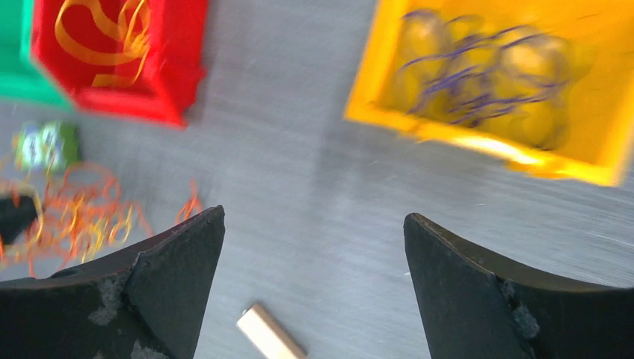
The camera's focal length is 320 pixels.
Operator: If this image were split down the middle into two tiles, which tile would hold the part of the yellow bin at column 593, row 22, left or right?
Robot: right
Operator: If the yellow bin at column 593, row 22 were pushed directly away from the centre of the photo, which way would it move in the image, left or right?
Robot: right
